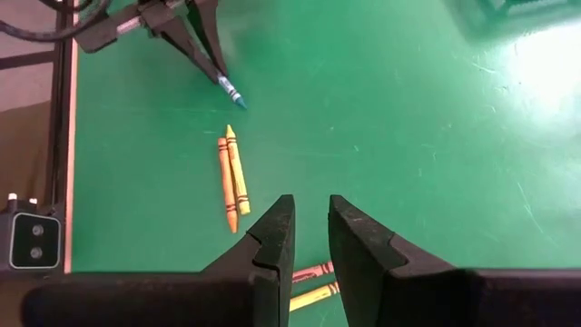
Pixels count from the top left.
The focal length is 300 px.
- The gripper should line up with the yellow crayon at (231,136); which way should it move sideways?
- left
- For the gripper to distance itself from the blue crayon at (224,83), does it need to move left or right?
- right
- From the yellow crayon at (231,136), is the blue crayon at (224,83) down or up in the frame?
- up
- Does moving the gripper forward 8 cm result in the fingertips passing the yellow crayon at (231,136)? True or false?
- false
